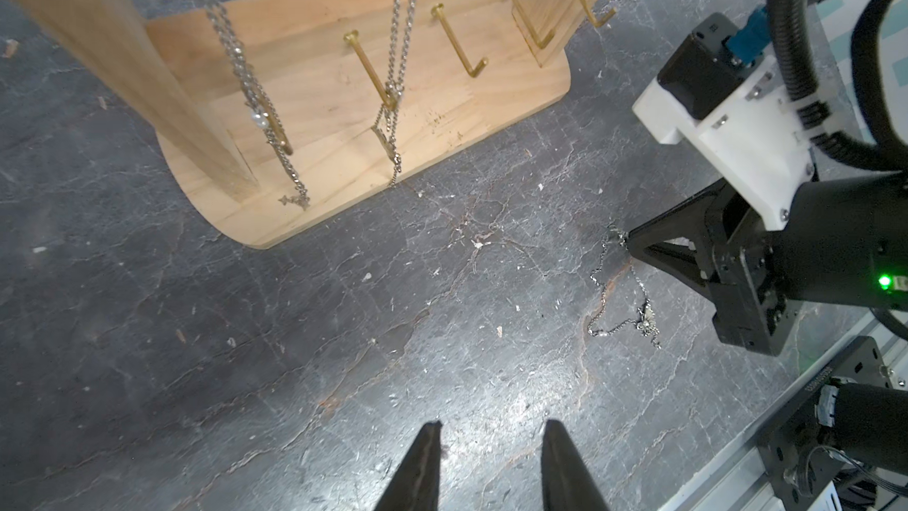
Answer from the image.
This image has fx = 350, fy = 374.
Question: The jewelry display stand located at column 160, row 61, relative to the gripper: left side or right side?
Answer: Left

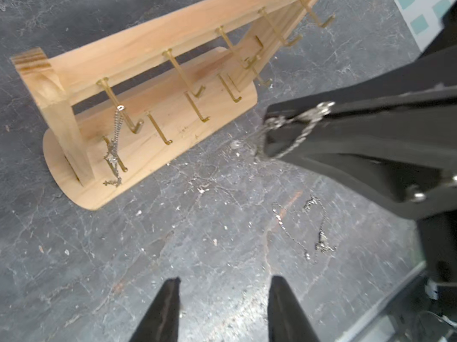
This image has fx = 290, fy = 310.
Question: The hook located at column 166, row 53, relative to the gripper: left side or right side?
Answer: Left

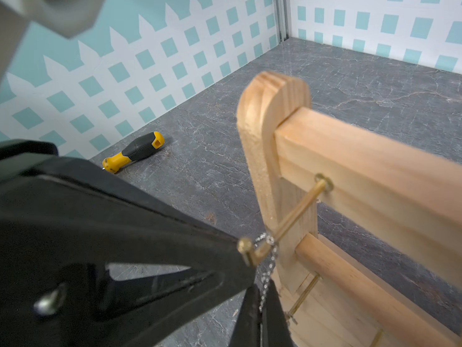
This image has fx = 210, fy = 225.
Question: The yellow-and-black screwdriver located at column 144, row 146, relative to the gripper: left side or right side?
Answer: Left

